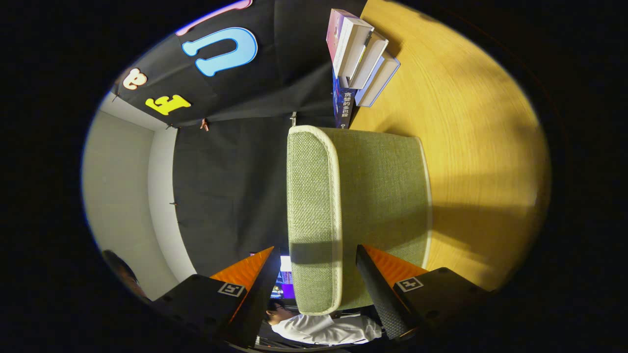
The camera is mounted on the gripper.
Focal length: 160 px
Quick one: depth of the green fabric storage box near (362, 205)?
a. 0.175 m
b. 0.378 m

a. 0.175 m

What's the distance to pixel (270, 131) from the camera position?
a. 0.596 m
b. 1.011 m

b. 1.011 m

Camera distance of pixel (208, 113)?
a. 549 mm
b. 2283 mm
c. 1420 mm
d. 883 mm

d. 883 mm

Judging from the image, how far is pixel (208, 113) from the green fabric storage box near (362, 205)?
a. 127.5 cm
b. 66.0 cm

a. 127.5 cm

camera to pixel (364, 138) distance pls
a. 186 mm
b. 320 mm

a. 186 mm

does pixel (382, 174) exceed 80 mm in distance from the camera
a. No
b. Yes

b. Yes

